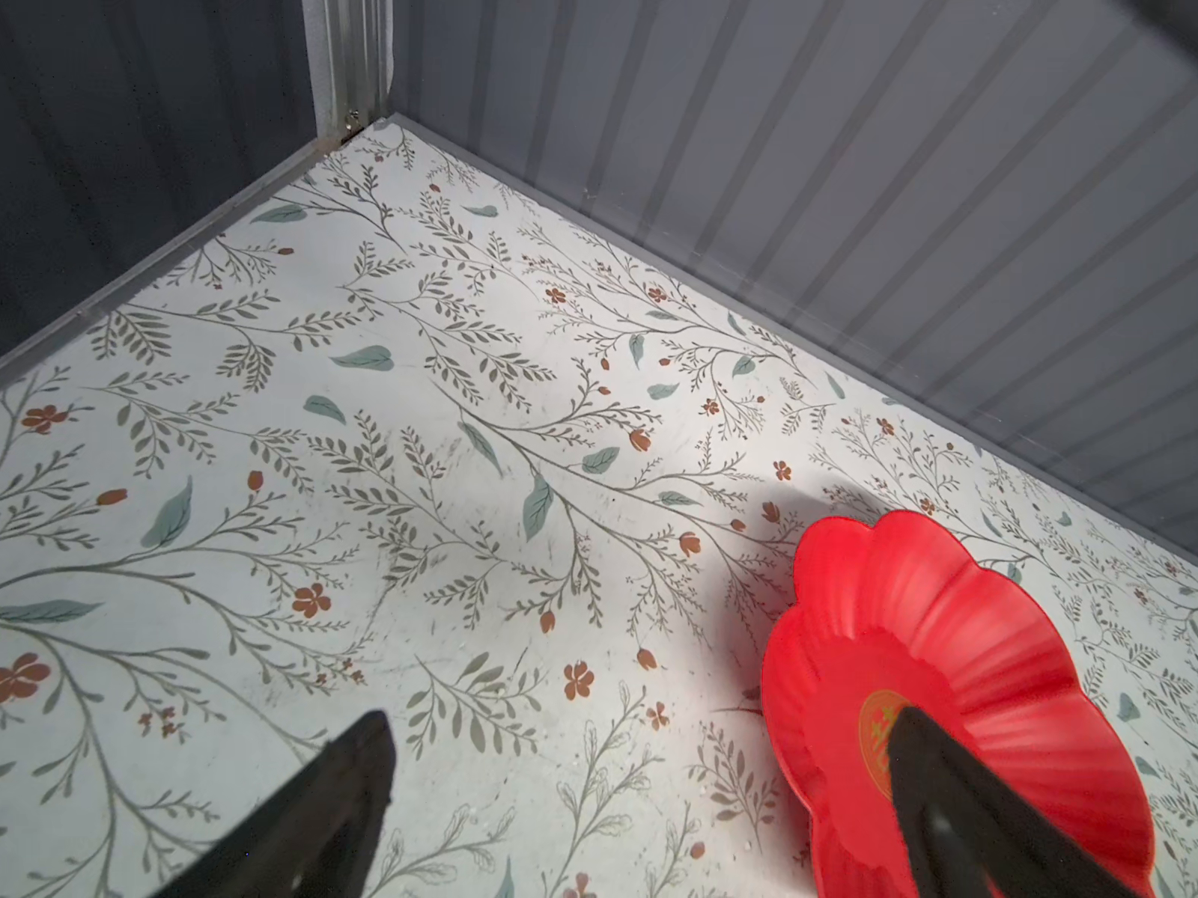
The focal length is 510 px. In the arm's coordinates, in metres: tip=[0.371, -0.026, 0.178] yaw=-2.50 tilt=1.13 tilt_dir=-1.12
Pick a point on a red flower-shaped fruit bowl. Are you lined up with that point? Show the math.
Red flower-shaped fruit bowl: pixel (906, 628)
Going straight down, the gripper lands at: (497, 802)
Error right in the picture: about 0.258 m
Error up in the picture: about 0.094 m
Picture right, in the arm's axes = (cos(yaw), sin(yaw)) = (cos(-2.50), sin(-2.50)) = (-0.801, -0.598)
Picture up, in the arm's axes = (-sin(yaw), cos(yaw)) = (0.598, -0.801)
Move = error right * picture right + error up * picture up = 0.258 * (-0.801, -0.598) + 0.094 * (0.598, -0.801) = (-0.150, -0.230) m
Goal = tip + move = (0.371, -0.026) + (-0.150, -0.230) = (0.221, -0.256) m
Length of the move = sqrt((-0.150)^2 + (-0.230)^2) = 0.275 m
Lined up (within 0.02 m)? 0.275 >= 0.02, so no
